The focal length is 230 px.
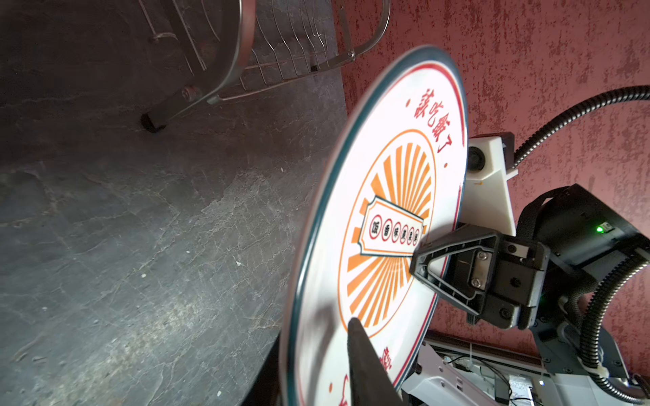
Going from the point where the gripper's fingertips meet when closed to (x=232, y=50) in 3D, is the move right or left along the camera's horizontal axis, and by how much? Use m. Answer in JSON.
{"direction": "left", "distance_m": 0.047}

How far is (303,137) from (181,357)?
317mm

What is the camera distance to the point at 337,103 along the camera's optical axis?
1.680 ft

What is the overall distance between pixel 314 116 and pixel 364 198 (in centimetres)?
36.6

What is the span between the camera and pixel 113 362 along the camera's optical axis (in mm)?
172

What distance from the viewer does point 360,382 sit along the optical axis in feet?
0.214

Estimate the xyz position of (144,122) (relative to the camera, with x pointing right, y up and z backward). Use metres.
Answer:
(-0.151, 0.063, -0.194)

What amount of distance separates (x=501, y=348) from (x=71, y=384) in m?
0.829

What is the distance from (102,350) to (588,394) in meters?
0.431

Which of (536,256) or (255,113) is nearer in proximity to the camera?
(536,256)

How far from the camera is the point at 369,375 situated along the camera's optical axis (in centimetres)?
6.6

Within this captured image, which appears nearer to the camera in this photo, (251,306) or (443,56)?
(443,56)

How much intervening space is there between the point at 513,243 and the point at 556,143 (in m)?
0.429

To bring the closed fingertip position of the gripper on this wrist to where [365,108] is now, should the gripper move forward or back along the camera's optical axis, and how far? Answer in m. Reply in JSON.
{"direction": "back", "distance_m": 0.024}

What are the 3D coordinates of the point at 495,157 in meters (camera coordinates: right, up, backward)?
(0.135, 0.032, -0.178)

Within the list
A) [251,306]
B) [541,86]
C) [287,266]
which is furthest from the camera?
[541,86]

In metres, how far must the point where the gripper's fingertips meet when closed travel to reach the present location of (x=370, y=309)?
0.038

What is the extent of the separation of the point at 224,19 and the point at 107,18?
0.146 meters

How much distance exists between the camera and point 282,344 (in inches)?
2.41

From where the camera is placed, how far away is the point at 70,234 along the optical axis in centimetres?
15.6

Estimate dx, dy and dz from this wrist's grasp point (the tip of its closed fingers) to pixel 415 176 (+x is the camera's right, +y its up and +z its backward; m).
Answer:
(0.053, 0.064, -0.036)

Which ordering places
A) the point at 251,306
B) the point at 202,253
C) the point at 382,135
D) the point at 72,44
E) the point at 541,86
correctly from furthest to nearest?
the point at 541,86 → the point at 251,306 → the point at 202,253 → the point at 72,44 → the point at 382,135

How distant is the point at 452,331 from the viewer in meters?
0.658

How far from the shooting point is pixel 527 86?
1.450 feet

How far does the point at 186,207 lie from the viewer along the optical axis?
0.730 ft

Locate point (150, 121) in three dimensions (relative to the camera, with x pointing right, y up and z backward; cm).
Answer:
(-14.6, 6.3, -19.4)

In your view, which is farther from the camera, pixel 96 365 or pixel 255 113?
pixel 255 113
